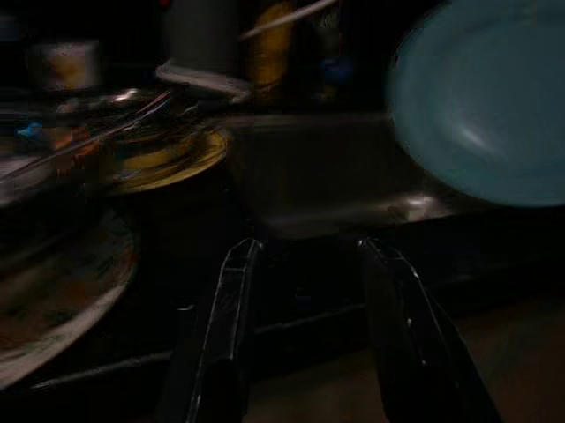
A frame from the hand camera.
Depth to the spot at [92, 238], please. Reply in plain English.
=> The camera is separated from the spot at [92, 238] by 25.8 cm.
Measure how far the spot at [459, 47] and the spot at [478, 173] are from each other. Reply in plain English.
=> The spot at [459, 47] and the spot at [478, 173] sit about 12.0 cm from each other.
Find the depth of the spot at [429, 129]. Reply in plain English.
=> The spot at [429, 129] is at a depth of 33.4 cm.
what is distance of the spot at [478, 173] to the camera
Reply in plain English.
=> The range from the camera to the spot at [478, 173] is 31.4 cm.
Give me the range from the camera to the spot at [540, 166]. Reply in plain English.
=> Along the camera's viewing axis, the spot at [540, 166] is 30.9 cm out.
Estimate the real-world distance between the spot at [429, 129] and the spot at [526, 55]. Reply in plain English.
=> The Euclidean distance from the spot at [429, 129] to the spot at [526, 55] measures 10.4 cm.
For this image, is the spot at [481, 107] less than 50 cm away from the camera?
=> yes
